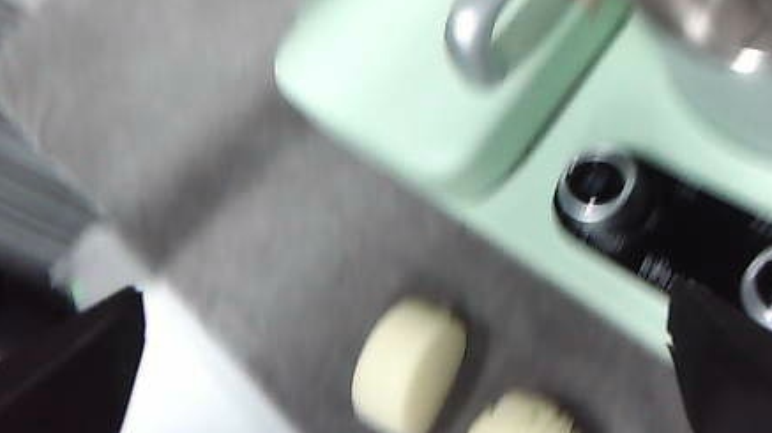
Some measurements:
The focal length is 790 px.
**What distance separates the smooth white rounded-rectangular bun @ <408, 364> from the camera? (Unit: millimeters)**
382 mm from the camera.

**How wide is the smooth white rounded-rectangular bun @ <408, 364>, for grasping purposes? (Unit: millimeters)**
Probably around 49 mm.

